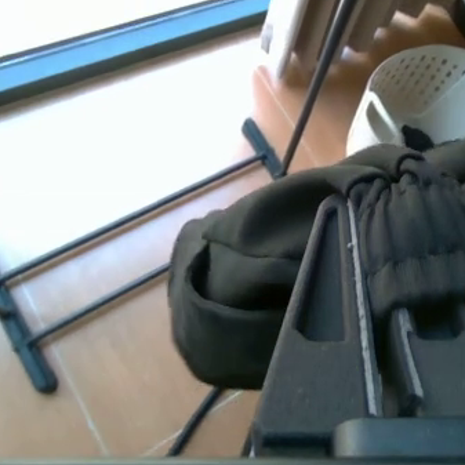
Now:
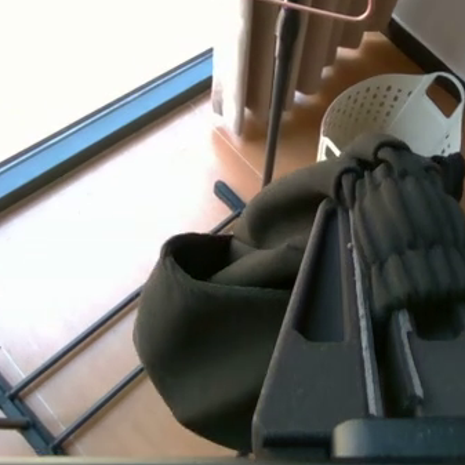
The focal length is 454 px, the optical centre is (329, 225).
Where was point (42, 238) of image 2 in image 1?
[59, 134]
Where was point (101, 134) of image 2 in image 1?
[140, 44]
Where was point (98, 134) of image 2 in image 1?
[138, 43]
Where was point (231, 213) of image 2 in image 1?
[254, 154]
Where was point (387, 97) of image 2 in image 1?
[440, 71]
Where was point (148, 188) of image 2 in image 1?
[176, 110]
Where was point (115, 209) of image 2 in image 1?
[138, 123]
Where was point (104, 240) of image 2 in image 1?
[121, 152]
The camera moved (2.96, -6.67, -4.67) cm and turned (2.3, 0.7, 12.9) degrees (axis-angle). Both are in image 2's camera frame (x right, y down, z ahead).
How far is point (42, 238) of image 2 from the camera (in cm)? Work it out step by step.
Match in image 1: (59, 134)
Lens distortion: small
Without the rotation = (59, 134) rotated by (-2.3, -0.7, -12.9) degrees = (41, 215)
Disparity in y = 215 − 238 = -23 px
Pixels from centre = 215 − 225 = -10 px
Depth = (focal length × move down − pixels from centre × move ahead) ÷ disparity = (454 × (-6.67) − (-10) × (-4.67)) ÷ (-23) = (-3028.18 − 46.7) ÷ (-23) = -3074.88 ÷ (-23) = 133.7 cm
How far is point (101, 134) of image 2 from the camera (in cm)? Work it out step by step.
Match in image 1: (140, 44)
Lens distortion: small
Without the rotation = (140, 44) rotated by (-2.3, -0.7, -12.9) degrees = (103, 110)
Disparity in y = 110 − 134 = -24 px
Pixels from centre = 110 − 225 = -115 px
Depth = (focal length × move down − pixels from centre × move ahead) ÷ disparity = (454 × (-6.67) − (-115) × (-4.67)) ÷ (-24) = (-3028.18 − 537.05) ÷ (-24) = -3565.23 ÷ (-24) = 148.6 cm
